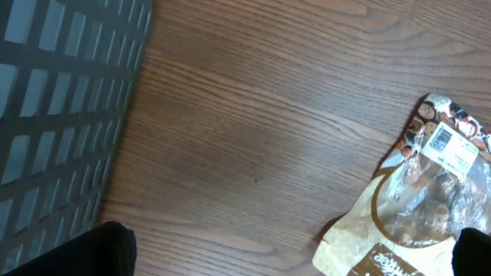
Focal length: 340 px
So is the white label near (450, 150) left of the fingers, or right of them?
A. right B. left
A.
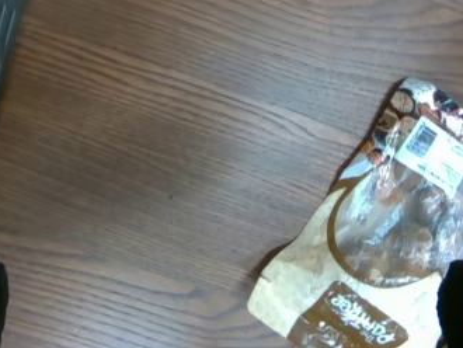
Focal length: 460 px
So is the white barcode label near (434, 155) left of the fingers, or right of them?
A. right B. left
A.
